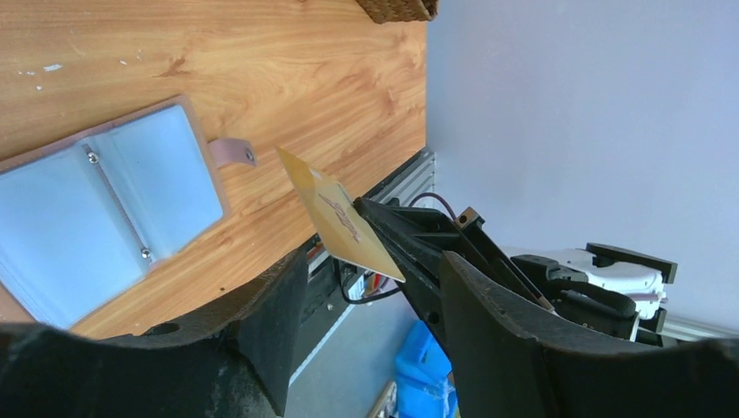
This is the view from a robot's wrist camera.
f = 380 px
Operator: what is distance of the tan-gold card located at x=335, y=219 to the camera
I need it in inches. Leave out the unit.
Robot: 7.7
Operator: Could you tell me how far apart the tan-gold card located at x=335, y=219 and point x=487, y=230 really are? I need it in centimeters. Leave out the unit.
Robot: 70.0
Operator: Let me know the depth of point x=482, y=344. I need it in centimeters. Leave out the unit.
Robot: 9.1
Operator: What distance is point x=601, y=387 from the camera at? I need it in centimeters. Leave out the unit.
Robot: 4.9
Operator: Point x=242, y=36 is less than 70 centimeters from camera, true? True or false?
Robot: True.
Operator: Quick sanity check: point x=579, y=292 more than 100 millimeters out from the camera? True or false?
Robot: True.
